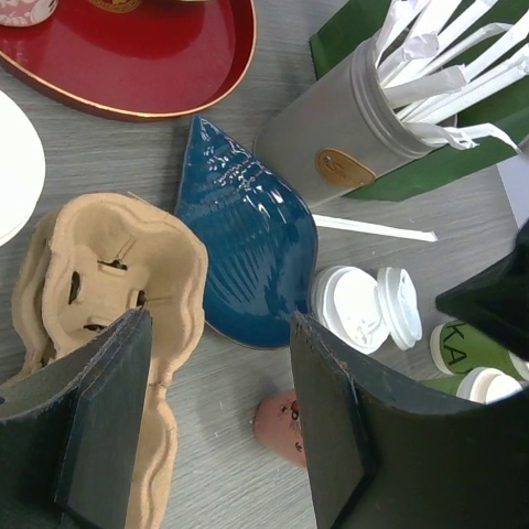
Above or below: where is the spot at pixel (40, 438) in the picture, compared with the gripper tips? below
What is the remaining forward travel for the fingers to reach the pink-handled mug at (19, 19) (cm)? 26.9
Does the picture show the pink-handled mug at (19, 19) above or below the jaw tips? above
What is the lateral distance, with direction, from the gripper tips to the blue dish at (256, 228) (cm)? right: 3.0
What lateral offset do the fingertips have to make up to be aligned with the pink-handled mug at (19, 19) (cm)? left: 15.2
